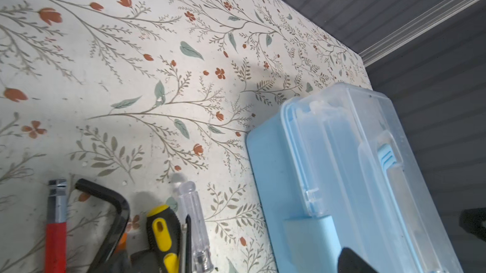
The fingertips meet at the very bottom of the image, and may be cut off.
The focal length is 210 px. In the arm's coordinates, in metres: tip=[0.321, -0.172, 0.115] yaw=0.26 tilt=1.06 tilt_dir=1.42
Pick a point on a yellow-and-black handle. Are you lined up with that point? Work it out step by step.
Yellow-and-black handle: at (163, 227)
Spot straight below the gripper: (165, 259)
Error right in the picture: about -0.005 m
Error up in the picture: about 0.020 m
Picture right, in the arm's axes = (cos(yaw), sin(yaw)) = (cos(0.26), sin(0.26)) = (0.966, 0.257)
Picture up, in the arm's axes = (-sin(yaw), cos(yaw)) = (-0.257, 0.966)
Move = error right * picture right + error up * picture up = -0.005 * (0.966, 0.257) + 0.020 * (-0.257, 0.966) = (-0.010, 0.018) m
New position = tip + move = (0.321, -0.172) + (-0.010, 0.018) = (0.311, -0.154) m
Distance to move = sqrt((-0.010)^2 + 0.018^2) = 0.021 m
Lined up (within 0.02 m)? 0.021 >= 0.02, so no
